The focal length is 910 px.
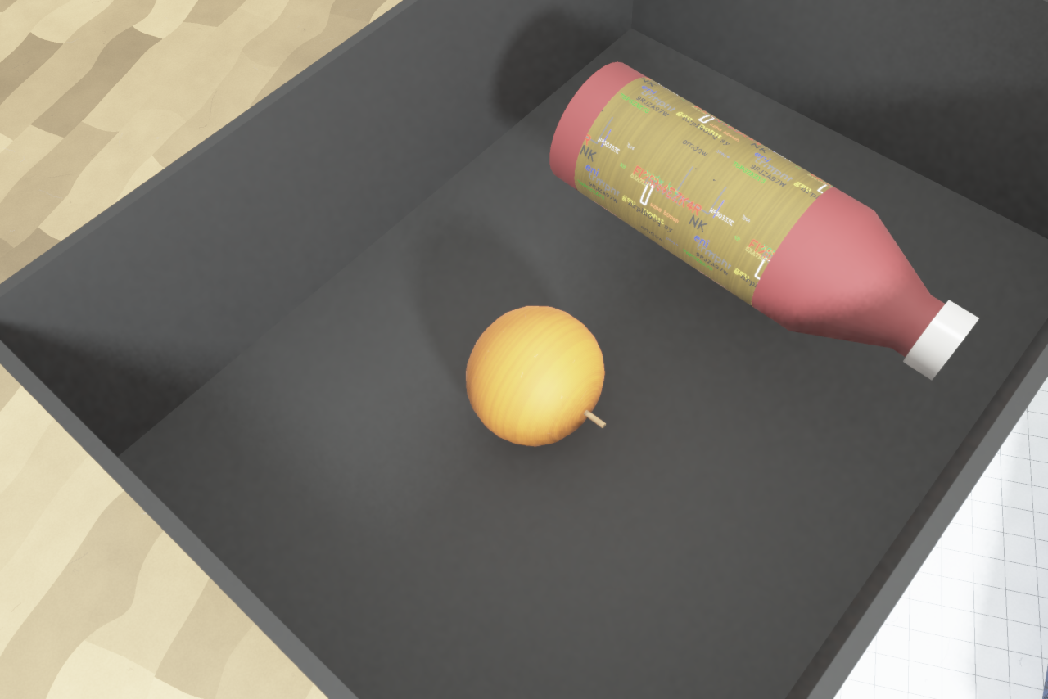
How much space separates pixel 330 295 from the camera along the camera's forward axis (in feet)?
1.532

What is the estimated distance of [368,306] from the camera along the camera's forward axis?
1.516ft

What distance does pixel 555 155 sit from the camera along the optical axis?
1.353ft

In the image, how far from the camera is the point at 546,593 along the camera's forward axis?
0.379 meters

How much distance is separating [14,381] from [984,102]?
0.493m

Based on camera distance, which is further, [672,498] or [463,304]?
[463,304]

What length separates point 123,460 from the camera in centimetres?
42.0

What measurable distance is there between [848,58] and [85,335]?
391 millimetres

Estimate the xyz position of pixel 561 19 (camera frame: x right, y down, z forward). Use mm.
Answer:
(21, -183, 504)

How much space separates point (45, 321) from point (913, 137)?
0.423 meters

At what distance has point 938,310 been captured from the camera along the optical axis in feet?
1.171

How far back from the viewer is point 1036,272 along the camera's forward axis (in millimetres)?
457

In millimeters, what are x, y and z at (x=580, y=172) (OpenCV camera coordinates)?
(25, -79, 407)

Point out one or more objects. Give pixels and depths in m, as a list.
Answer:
- bottle [749,218]: 0.367 m

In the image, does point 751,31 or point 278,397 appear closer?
point 278,397

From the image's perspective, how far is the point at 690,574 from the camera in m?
0.380

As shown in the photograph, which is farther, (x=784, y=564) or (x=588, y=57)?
(x=588, y=57)

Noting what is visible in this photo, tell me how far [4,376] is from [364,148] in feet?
0.696
